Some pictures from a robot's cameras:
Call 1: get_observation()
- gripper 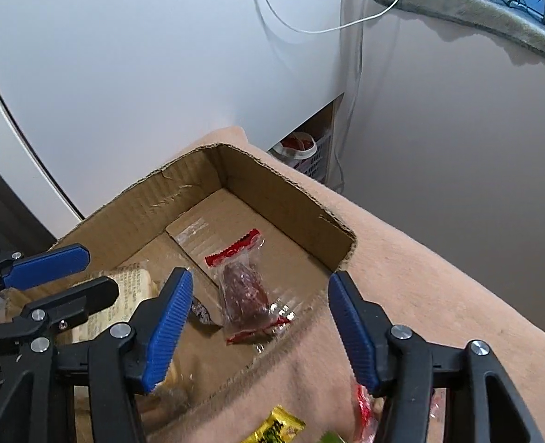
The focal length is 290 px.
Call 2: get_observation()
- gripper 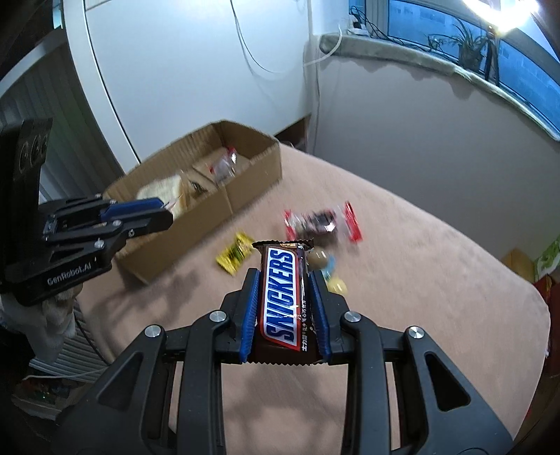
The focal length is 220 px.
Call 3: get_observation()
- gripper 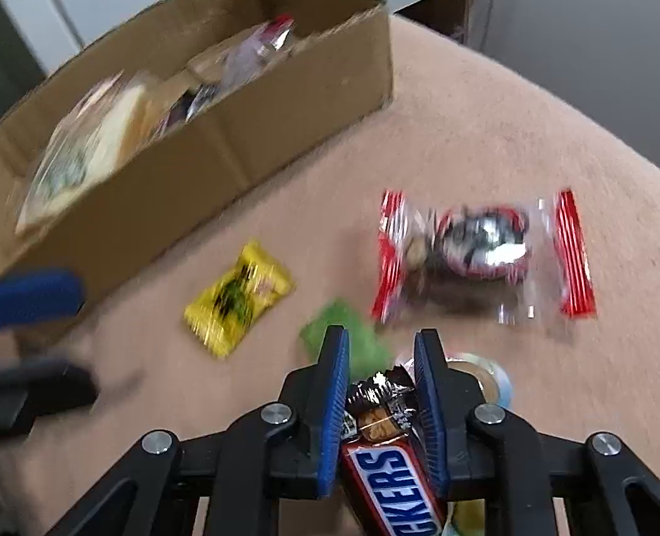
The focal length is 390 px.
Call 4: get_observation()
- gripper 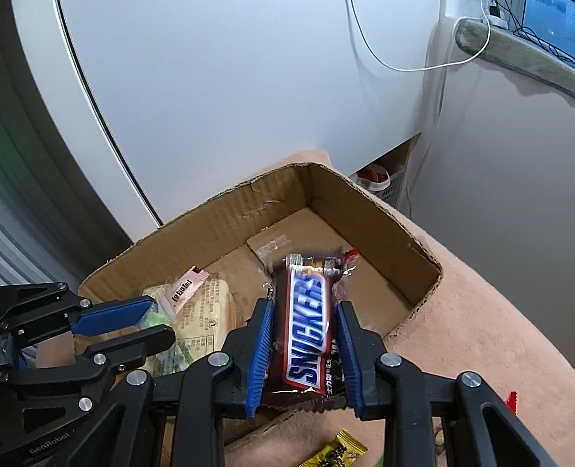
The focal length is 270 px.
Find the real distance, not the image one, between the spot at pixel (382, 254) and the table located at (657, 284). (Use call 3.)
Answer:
about 13.1 centimeters
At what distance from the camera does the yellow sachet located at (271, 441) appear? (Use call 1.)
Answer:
about 15.9 centimeters
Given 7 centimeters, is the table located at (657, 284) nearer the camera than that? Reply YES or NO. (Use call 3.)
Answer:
NO
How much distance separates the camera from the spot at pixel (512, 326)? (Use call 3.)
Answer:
about 14.4 centimeters
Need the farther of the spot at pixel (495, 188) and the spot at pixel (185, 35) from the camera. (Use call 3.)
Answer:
the spot at pixel (185, 35)
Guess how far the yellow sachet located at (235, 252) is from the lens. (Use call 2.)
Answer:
about 24.6 centimeters
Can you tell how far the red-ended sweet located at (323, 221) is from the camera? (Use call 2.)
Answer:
about 24.1 centimeters
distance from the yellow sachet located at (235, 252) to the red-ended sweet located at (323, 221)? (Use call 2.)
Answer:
about 10.8 centimeters
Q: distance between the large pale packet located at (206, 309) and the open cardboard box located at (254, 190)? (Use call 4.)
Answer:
about 11.7 centimeters
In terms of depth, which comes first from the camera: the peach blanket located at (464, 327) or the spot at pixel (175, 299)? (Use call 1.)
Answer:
the spot at pixel (175, 299)
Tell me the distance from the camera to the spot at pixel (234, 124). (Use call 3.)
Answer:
about 15.4 centimeters
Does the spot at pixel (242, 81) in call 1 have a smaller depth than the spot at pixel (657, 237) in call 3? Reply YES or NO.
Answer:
NO
